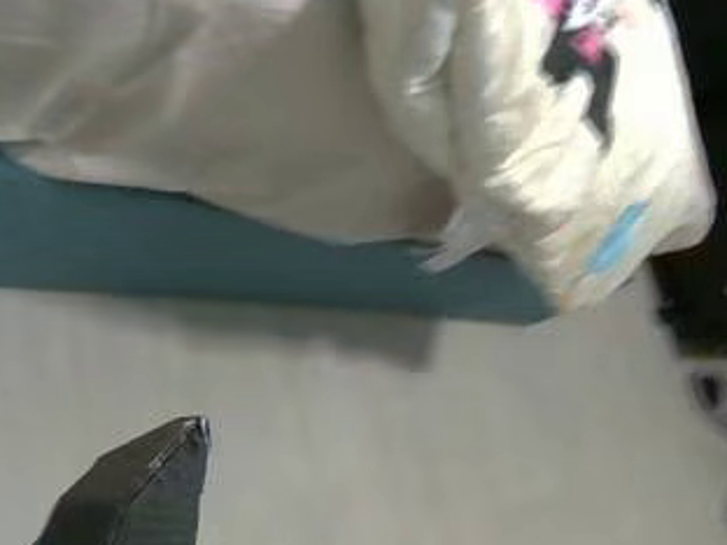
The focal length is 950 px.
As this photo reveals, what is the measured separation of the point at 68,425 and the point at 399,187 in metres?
0.39

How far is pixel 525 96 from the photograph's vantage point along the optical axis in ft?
2.32

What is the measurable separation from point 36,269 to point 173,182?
188mm

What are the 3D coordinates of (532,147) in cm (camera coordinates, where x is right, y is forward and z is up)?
(14.3, 77.3, 10.3)

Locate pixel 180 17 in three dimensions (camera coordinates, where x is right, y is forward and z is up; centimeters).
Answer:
(-11.1, 58.4, 15.5)

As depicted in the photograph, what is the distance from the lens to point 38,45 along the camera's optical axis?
22.67 inches

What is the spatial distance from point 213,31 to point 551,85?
12.45 inches

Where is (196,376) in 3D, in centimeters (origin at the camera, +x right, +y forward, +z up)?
(-18.0, 102.3, -11.6)

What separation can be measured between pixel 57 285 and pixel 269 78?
36.4cm

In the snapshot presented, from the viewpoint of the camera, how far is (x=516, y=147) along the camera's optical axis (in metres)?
0.74

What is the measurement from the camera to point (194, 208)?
0.81m

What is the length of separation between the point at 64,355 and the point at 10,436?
0.332 ft

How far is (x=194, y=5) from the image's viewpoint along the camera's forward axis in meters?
0.58

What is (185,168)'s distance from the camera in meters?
0.75

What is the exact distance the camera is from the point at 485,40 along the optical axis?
2.078 ft

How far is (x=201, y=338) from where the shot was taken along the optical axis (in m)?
1.05

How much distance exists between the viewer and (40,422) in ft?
2.85
